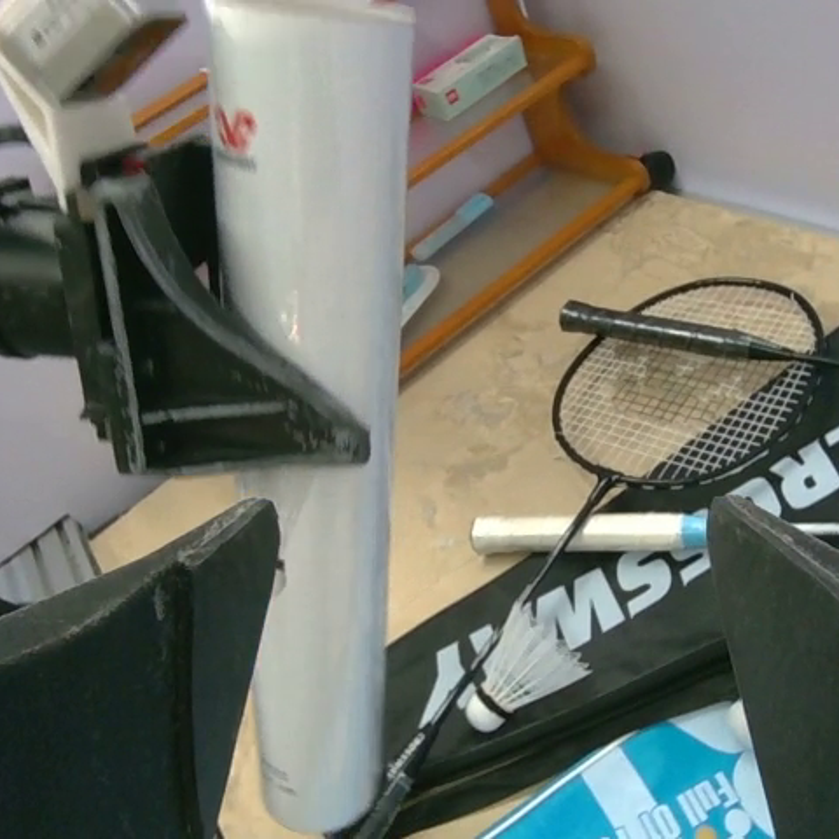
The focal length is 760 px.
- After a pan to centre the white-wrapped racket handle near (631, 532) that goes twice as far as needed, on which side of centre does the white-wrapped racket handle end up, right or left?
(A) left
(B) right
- (A)
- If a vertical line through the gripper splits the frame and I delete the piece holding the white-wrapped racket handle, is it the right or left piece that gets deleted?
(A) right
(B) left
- (A)
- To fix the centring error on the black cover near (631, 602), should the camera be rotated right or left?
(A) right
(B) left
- (A)
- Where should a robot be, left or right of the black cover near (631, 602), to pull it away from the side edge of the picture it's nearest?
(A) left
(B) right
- (A)
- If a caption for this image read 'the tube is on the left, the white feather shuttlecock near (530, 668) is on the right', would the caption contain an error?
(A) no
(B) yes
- (A)
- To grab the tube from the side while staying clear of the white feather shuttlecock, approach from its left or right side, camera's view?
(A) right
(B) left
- (B)
